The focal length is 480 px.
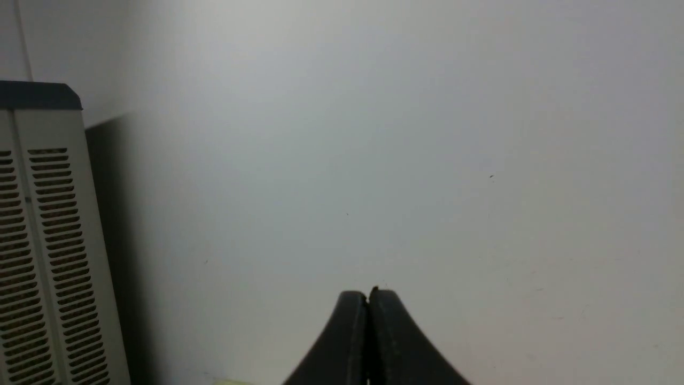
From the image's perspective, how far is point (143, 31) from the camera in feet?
1.753

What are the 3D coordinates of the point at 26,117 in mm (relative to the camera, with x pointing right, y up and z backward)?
(-359, 92, -536)

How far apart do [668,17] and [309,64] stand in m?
0.265

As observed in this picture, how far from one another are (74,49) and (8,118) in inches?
5.55

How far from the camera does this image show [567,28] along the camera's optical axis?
31.0cm

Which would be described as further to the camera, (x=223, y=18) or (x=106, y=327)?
(x=106, y=327)

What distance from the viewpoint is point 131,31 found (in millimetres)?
544

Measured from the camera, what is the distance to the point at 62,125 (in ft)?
1.876

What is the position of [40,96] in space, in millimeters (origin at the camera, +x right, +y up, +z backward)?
(-355, 119, -553)

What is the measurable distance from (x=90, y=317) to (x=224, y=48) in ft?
1.212

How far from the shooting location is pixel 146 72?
54.7cm

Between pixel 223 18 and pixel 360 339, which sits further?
pixel 223 18

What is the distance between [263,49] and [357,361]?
410mm

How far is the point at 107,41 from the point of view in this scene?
1.879ft

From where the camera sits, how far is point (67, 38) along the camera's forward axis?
61.4 centimetres

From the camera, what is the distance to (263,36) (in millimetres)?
446

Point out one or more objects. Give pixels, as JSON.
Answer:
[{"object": "vented white appliance", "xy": [48, 241]}]
